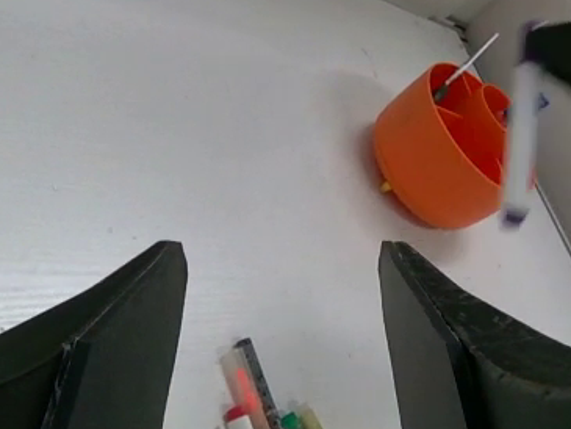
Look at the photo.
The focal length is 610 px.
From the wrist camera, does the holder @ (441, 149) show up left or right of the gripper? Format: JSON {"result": "right"}
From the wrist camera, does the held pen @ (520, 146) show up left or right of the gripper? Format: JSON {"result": "right"}
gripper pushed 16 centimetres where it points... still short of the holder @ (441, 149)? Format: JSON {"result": true}
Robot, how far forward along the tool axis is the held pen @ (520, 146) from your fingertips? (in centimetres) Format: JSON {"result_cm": 13.3}
